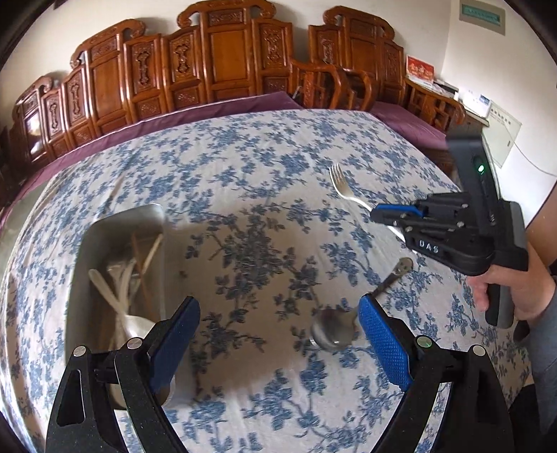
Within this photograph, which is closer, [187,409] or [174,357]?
[174,357]

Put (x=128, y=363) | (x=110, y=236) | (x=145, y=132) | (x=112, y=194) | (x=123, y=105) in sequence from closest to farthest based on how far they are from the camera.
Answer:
(x=128, y=363)
(x=110, y=236)
(x=112, y=194)
(x=145, y=132)
(x=123, y=105)

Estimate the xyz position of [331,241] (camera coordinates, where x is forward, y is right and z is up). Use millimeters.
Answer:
(255, 63, -18)

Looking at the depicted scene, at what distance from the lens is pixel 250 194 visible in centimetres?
30.9

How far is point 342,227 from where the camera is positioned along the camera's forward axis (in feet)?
0.885

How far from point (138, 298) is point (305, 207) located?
9.31 inches

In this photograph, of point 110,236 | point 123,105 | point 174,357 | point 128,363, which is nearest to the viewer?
point 128,363

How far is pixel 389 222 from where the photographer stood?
0.709 feet

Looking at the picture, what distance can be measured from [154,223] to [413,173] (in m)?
0.457

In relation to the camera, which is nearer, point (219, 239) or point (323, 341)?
point (323, 341)

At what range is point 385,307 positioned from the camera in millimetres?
198

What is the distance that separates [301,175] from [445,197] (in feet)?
0.715

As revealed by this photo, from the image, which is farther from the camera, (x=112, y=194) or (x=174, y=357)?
(x=112, y=194)

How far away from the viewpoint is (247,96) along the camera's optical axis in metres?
1.027

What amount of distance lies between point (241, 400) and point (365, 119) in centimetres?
69.4

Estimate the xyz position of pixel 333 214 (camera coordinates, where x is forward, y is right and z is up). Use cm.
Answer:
(28.6, 7.3, 1.7)

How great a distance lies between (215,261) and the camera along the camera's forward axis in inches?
9.20

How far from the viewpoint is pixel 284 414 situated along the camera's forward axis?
5.19 inches

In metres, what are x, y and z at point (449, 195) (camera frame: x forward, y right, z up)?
(0.191, 0.195, 0.039)

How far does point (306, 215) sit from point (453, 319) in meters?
0.234

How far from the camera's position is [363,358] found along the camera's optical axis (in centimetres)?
16.4

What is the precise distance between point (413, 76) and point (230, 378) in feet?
6.001

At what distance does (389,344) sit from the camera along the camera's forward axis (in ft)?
0.241
